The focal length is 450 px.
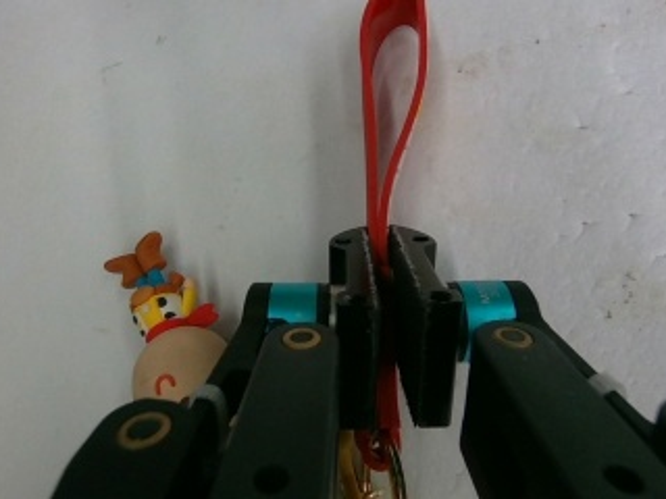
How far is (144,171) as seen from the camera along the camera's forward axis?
4.94 inches

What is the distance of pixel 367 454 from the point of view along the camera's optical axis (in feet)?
0.27

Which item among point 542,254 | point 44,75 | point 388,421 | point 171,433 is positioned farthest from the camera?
point 44,75

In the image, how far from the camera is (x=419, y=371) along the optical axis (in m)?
0.07

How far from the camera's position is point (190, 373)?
0.09 meters

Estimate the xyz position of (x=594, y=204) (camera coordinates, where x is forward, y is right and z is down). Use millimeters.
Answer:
(109, 63, -11)

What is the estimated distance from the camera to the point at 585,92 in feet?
0.38

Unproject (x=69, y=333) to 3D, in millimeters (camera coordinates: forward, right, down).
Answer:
(120, -71, 23)

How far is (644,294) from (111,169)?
0.14 meters

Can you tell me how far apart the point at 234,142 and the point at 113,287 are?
0.05 meters

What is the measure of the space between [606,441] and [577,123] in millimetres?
88

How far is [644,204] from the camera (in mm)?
108

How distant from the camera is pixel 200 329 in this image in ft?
0.34

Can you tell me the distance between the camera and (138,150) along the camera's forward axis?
5.00 inches

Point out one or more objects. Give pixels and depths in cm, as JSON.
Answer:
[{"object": "small figurine", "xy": [163, 333], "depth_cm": 10.2}, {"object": "white foam board", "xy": [619, 125], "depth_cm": 11.2}]

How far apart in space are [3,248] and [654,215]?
0.563 feet

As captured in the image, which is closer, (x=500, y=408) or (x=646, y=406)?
(x=500, y=408)

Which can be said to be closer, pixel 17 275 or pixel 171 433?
pixel 171 433
